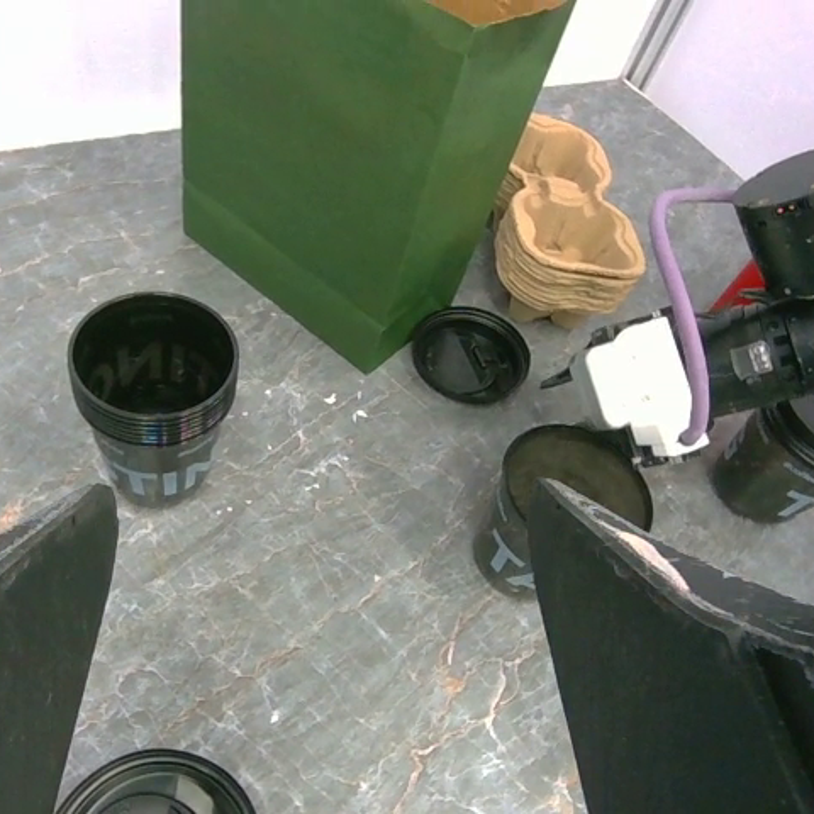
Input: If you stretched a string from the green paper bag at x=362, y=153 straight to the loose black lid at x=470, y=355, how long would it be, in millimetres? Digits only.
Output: 205
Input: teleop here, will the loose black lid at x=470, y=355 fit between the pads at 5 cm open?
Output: No.
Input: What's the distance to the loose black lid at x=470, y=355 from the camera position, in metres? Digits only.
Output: 0.584
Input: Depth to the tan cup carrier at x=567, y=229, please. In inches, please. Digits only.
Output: 24.4
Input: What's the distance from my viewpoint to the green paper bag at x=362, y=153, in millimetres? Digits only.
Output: 439
